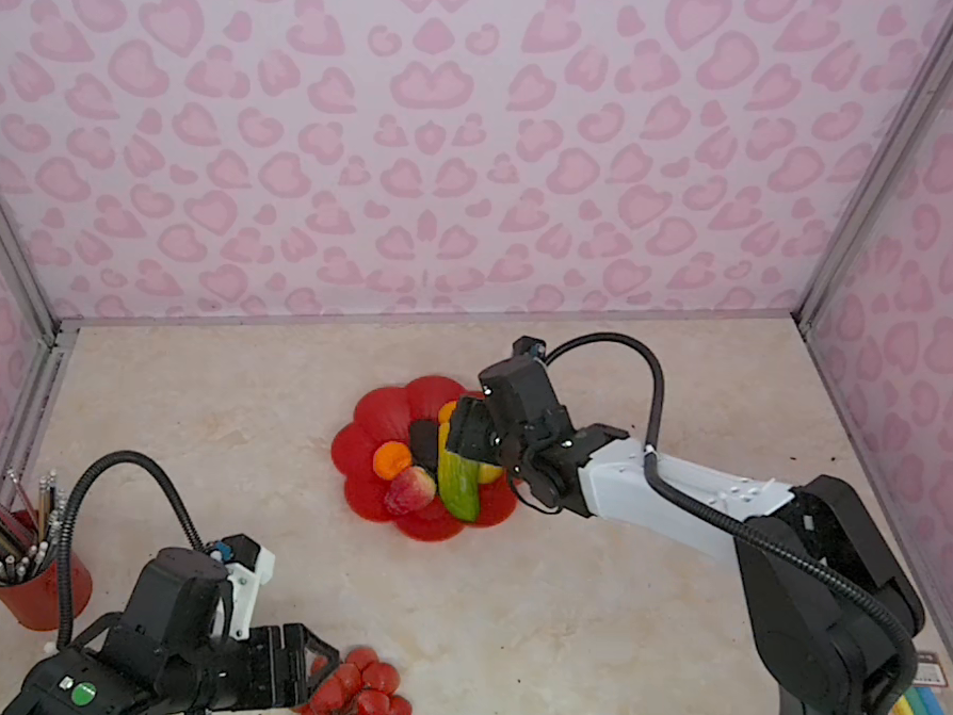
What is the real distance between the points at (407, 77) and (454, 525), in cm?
55.2
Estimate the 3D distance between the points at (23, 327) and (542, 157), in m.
0.812
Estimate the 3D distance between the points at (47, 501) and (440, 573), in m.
0.455
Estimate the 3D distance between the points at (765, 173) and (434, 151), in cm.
45.3
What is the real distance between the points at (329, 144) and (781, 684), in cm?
80.1
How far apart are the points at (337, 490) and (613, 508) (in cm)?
42.1
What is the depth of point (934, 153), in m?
1.000
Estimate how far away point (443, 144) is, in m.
1.049
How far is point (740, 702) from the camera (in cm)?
86.4
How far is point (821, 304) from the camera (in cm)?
122.2
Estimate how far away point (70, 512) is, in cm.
58.8
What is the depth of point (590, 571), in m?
0.965
